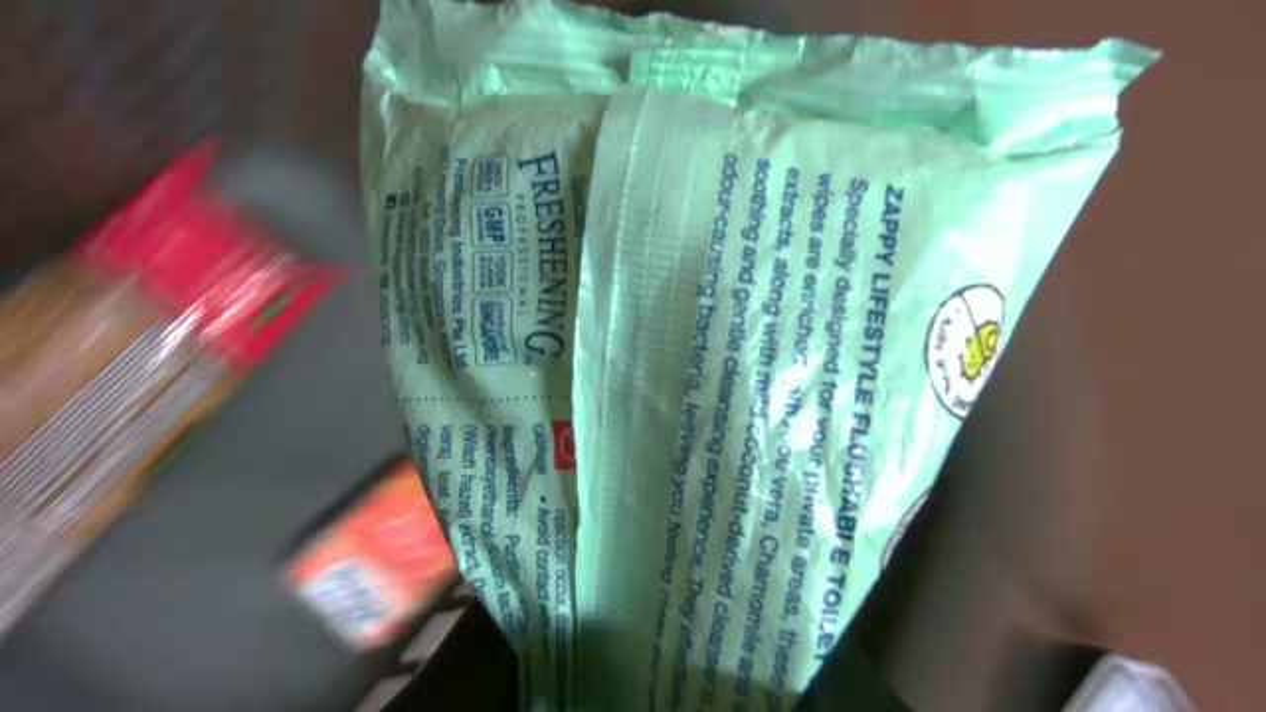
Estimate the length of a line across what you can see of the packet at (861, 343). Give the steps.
Real span ~ 5.9 cm
Opposite edges: (857, 608), (867, 40)
Span in pixels = sqrt((867 - 857)**2 + (608 - 40)**2) = 568 px
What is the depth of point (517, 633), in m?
0.066
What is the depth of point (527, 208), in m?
0.066
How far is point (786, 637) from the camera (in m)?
0.061
